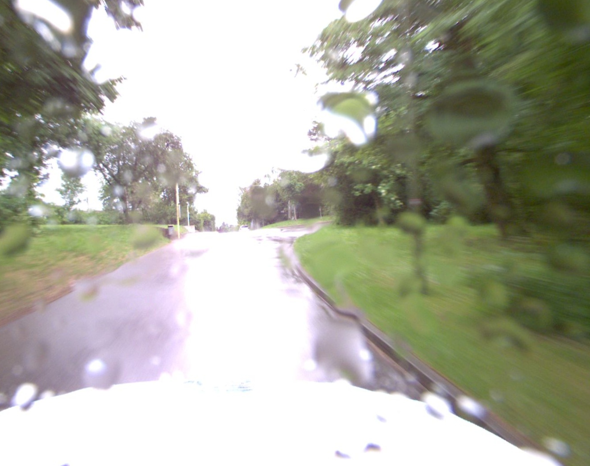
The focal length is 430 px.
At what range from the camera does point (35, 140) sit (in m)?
18.1

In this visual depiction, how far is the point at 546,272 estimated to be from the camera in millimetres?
4842

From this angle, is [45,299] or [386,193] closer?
[45,299]

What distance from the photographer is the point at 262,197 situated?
56435 millimetres

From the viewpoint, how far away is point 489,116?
1044cm

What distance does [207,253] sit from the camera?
15.4m

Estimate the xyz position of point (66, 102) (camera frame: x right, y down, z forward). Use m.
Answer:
(-3.74, -2.11, 6.45)

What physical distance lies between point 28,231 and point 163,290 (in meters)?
12.4

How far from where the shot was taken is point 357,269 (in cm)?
904

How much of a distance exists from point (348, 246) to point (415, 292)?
6702mm

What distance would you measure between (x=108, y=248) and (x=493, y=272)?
12.1m

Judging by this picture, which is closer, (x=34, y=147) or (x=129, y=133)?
(x=34, y=147)

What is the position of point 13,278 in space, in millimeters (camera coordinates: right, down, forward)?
(-5437, 879, 7512)

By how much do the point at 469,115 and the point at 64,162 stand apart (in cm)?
1886

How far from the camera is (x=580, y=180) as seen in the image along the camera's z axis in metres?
8.11

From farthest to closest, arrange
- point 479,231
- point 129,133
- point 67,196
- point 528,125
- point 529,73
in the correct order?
point 67,196
point 129,133
point 479,231
point 528,125
point 529,73

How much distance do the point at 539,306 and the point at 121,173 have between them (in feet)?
79.2

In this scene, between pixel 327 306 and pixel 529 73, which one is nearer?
pixel 529 73

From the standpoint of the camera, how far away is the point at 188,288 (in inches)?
332

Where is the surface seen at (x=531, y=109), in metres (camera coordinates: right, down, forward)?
(4.21, -2.27, 8.92)

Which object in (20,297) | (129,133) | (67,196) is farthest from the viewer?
(67,196)

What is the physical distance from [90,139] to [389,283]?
18905mm

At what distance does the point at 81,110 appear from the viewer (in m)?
7.98
